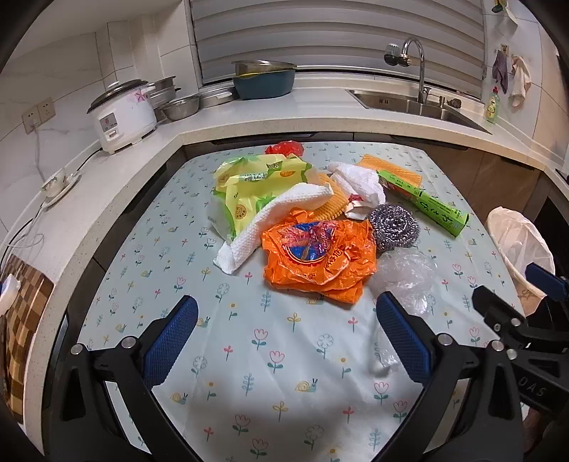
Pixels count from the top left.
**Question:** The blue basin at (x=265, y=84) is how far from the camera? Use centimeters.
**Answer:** 69.7

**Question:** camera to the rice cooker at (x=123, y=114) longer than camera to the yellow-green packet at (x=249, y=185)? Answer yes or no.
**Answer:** yes

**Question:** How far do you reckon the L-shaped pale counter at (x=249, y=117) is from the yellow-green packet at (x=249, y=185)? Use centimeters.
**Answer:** 37.3

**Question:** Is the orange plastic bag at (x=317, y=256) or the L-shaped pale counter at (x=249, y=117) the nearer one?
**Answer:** orange plastic bag

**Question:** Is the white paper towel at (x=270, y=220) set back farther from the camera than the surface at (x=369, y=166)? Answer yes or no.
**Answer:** no

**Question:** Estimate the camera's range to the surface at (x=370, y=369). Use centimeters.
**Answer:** 17.0

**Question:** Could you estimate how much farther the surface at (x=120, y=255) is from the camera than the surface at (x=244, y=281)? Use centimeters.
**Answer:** 5.6

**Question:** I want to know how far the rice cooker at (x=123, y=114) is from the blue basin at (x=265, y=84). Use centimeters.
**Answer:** 52.7

